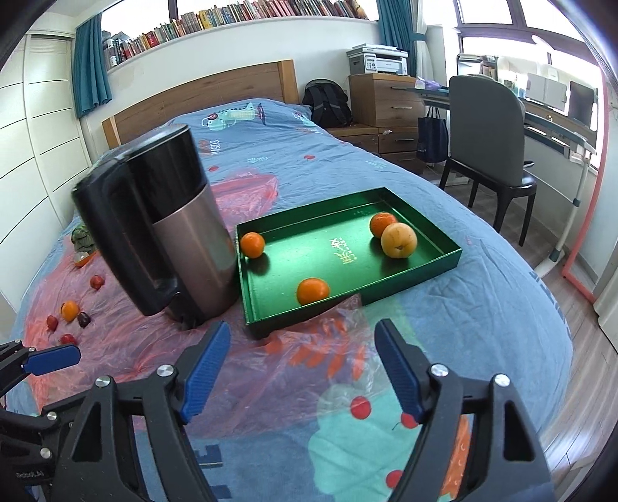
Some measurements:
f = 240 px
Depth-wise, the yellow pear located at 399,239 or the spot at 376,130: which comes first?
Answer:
the yellow pear located at 399,239
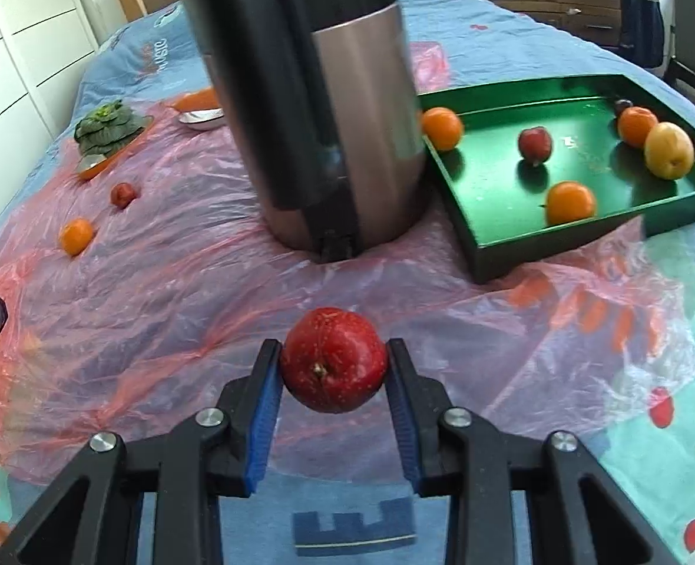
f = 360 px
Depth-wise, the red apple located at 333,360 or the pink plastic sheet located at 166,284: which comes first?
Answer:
the red apple
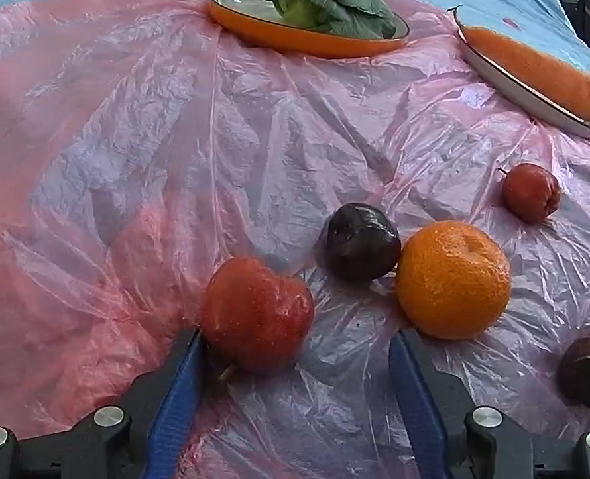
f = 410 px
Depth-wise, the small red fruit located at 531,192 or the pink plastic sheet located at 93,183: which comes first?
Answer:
the pink plastic sheet
